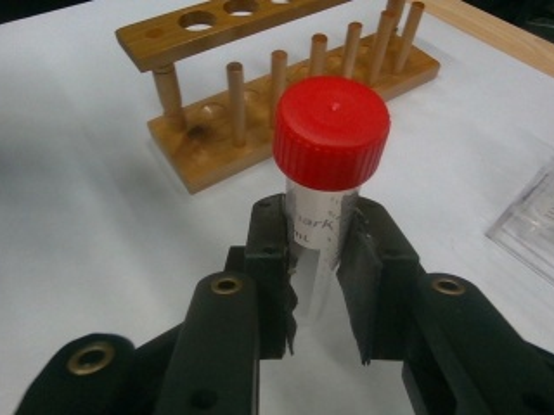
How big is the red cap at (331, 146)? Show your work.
Actual size ≈ 1.8 cm
Edge pixels: (331, 76), (331, 189)
Size in the image = 189 - 76 = 113 px
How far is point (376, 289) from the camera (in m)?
0.075
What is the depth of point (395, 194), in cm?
25.5
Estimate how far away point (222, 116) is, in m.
0.276
